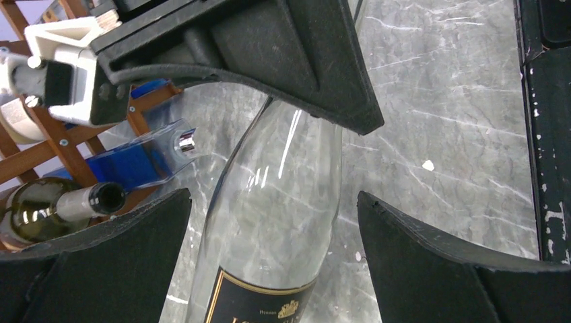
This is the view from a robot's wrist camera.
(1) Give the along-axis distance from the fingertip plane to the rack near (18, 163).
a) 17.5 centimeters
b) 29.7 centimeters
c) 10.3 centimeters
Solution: c
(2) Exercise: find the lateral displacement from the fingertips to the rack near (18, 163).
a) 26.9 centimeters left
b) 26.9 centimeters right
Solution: a
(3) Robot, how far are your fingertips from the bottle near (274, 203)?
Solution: 0.7 centimeters
